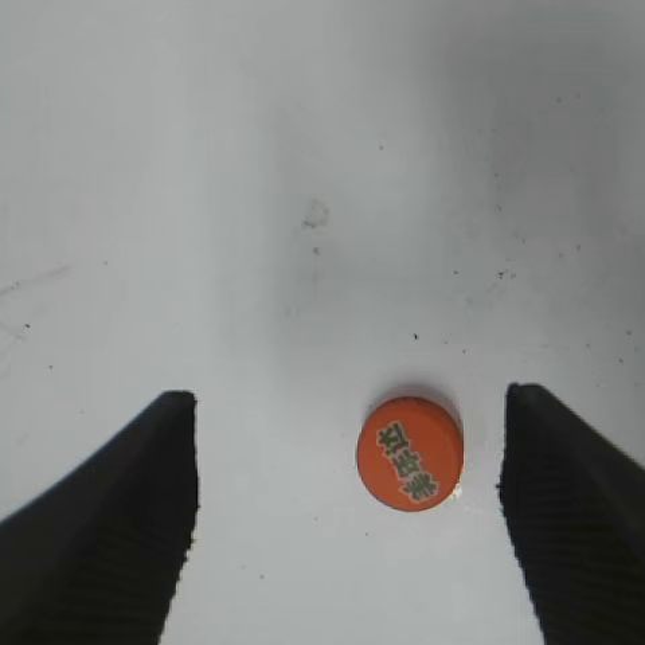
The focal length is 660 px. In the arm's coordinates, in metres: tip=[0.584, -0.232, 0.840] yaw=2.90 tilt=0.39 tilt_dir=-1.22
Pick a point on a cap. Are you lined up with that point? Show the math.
Cap: pixel (409, 453)
Where the gripper would land: (401, 361)
Error right in the picture ≈ 0.002 m
Error up in the picture ≈ -0.026 m
Picture right, in the arm's axes = (cos(yaw), sin(yaw)) = (cos(2.90), sin(2.90)) = (-0.971, 0.239)
Picture up, in the arm's axes = (-sin(yaw), cos(yaw)) = (-0.239, -0.971)
Move = error right · picture right + error up · picture up = 0.002 · (-0.971, 0.239) + (-0.026) · (-0.239, -0.971) = (0.004, 0.026) m
Target = tip + move = (0.584, -0.232) + (0.004, 0.026) = (0.588, -0.206) m
Distance to move = √(0.004² + 0.026²) = 0.026 m
Lined up (within 0.02 m)? 0.026 ≥ 0.02, so no
